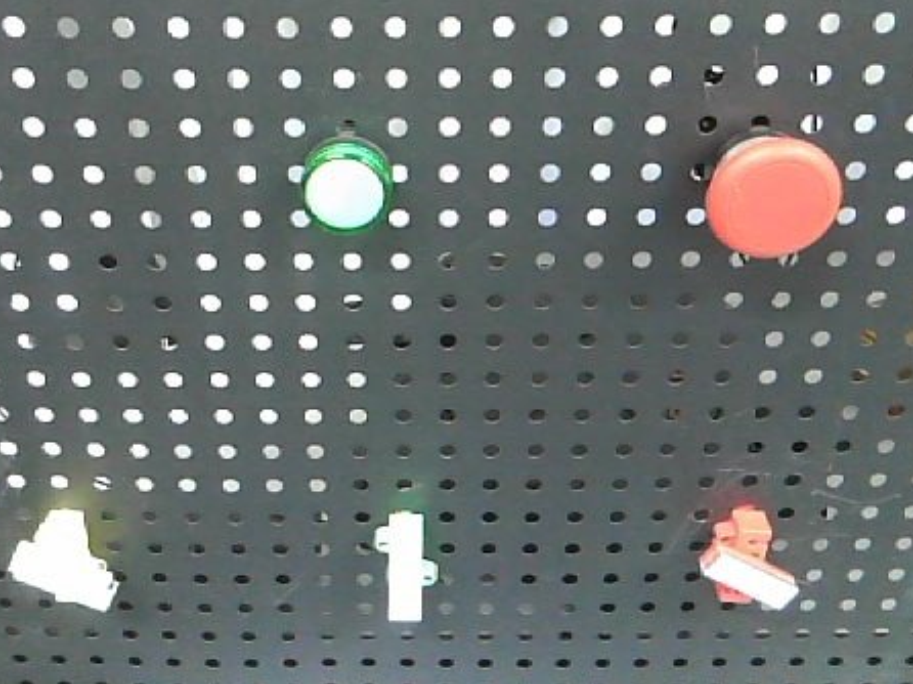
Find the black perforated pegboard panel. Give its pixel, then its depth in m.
(271, 211), 0.320 m
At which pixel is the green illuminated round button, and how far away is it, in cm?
(346, 183), 30.2 cm
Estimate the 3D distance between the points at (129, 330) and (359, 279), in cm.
8.1
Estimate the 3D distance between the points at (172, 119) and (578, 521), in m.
0.210
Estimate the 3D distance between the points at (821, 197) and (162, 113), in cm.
19.7
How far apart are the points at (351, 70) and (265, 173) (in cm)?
4.4
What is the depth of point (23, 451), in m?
0.368
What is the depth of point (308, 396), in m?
0.352
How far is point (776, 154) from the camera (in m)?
0.289
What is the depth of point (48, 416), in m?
0.361
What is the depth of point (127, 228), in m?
0.322
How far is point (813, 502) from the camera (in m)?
0.379
